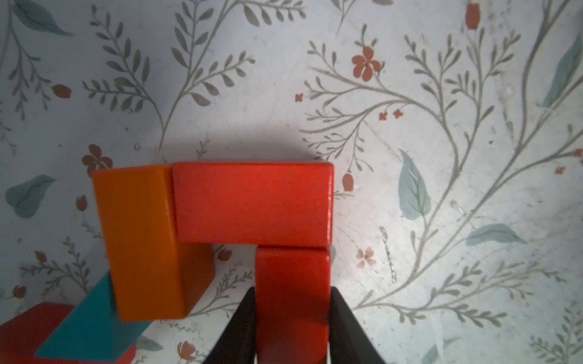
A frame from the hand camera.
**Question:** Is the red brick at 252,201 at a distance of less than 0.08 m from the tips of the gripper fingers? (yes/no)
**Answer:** Yes

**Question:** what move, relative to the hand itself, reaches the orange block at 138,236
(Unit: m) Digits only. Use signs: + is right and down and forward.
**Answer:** -0.059, -0.034, -0.001

